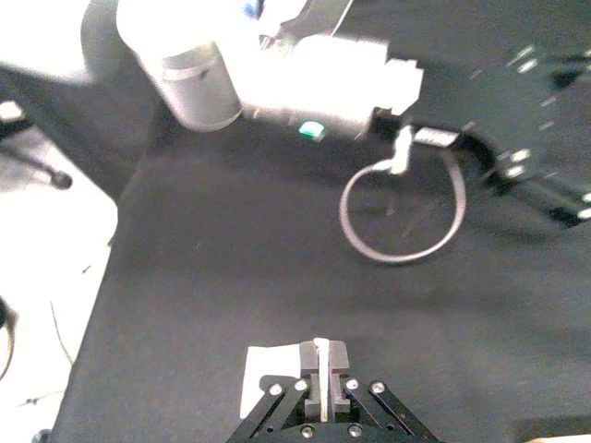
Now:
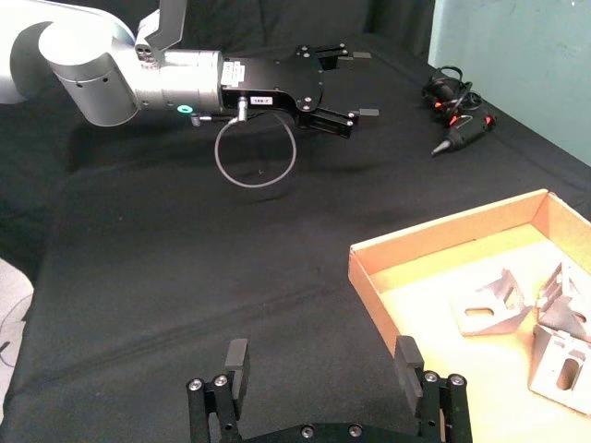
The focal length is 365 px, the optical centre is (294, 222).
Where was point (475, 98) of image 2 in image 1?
out of view
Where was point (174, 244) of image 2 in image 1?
[259, 308]
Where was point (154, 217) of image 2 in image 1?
[240, 254]
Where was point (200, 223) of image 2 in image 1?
[298, 282]
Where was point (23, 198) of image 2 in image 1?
[116, 135]
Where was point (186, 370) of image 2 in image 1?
out of view
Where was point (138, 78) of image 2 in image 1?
[252, 75]
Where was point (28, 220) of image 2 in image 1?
[118, 155]
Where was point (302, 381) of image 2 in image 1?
out of view
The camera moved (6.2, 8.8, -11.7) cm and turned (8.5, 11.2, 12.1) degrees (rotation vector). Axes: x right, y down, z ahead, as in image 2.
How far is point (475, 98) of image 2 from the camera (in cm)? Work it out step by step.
Match in image 1: out of view, so can't triangulate
Depth ≈ 46.5 cm
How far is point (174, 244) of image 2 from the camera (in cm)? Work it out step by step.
Match in image 1: (259, 308)
Lens distortion: small
Without the rotation = (259, 308) rotated by (-8.5, -11.2, -12.1) degrees = (208, 386)
Disparity in y = 386 - 244 = 142 px
Pixels from centre = 386 - 222 = 164 px
Depth = (focal length × move down - pixels from centre × move ahead) / disparity = (365 × 8.8 - 164 × (-11.7)) / 142 = (3212 - (-1918.8)) / 142 = 5130.8 / 142 = 36.1 cm
